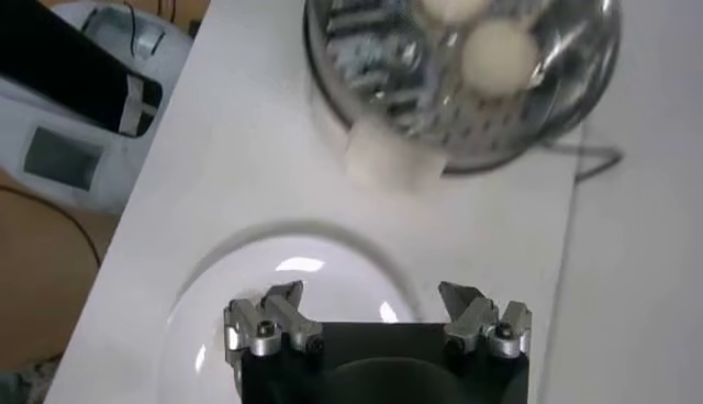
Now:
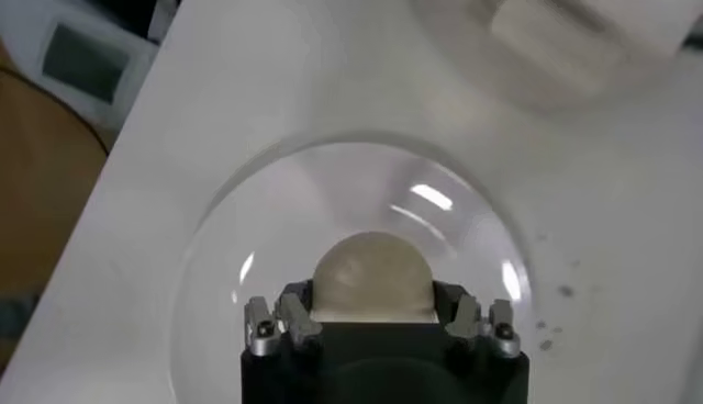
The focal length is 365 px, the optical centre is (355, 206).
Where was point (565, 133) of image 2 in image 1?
[436, 204]
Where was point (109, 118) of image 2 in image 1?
[86, 201]
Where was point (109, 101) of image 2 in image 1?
[86, 188]
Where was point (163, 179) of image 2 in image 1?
[146, 273]
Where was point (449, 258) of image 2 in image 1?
[361, 306]
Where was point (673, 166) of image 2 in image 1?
[516, 218]
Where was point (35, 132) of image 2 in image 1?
[13, 218]
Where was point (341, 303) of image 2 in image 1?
hidden
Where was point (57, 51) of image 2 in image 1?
[37, 149]
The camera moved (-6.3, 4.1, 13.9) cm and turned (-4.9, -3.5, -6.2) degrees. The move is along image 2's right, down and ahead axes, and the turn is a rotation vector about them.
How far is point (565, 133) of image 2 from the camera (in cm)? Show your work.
Same point in image 1: (436, 204)
Lens distortion: small
With the camera's turn undone = (436, 204) rotated by (4.9, 3.5, 6.2) degrees = (461, 183)
Disparity in x = 461 - 565 = -104 px
Pixels from centre = 461 - 355 = 106 px
Depth = (focal length * move right - pixels from centre * move ahead) / disparity = (365 * (-6.3) - 106 * 13.9) / (-104) = (-2299.5 - 1473.4) / (-104) = -3772.9 / (-104) = 36.3 cm
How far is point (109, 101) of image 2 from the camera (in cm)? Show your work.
Same point in image 1: (86, 188)
Lens distortion: small
With the camera's turn undone = (86, 188) rotated by (4.9, 3.5, 6.2) degrees = (121, 131)
Disparity in y = 131 - 101 = 30 px
Pixels from centre = 131 - 206 = -75 px
Depth = (focal length * move down - pixels from centre * move ahead) / disparity = (365 * 4.1 - (-75) * 13.9) / 30 = (1496.5 - (-1042.5)) / 30 = 2539 / 30 = 84.6 cm
